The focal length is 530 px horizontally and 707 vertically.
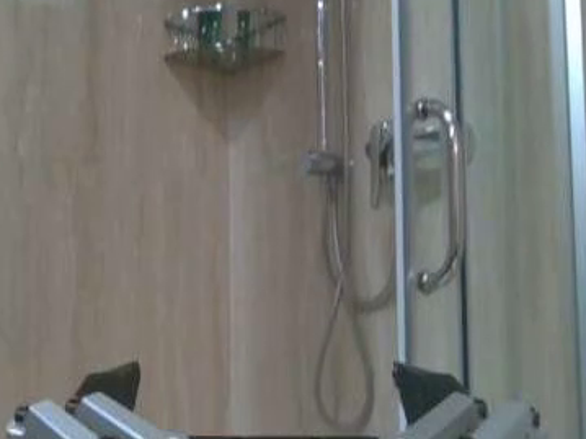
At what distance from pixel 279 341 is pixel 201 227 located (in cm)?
29.4

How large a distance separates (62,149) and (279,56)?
53.4 cm

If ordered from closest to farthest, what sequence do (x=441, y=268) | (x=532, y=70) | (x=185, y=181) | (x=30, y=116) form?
(x=441, y=268) → (x=532, y=70) → (x=30, y=116) → (x=185, y=181)

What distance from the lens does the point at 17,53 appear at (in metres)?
1.03

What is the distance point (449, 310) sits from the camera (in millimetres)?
582

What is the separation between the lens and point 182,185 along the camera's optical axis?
51.49 inches

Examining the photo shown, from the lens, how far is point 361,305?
3.676ft

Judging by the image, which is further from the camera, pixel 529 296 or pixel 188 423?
pixel 188 423

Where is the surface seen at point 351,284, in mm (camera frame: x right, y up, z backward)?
(121, -102, -1140)

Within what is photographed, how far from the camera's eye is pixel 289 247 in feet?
4.13

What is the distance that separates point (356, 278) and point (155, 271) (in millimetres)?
473

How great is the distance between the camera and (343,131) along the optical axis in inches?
45.24

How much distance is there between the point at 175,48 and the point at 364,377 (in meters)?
0.73

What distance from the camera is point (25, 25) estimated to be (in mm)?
1040

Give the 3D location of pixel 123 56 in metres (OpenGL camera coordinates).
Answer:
(-0.398, 0.288, -1.208)

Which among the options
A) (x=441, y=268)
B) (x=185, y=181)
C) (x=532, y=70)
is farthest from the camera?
(x=185, y=181)

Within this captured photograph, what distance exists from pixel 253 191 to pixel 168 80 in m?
0.30

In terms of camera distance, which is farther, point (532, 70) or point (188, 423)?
point (188, 423)

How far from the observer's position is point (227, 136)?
1402mm

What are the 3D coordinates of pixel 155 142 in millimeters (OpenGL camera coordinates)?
(-332, 140, -1261)

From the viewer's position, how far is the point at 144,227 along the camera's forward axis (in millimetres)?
1232

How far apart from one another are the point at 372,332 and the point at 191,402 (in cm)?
48.7
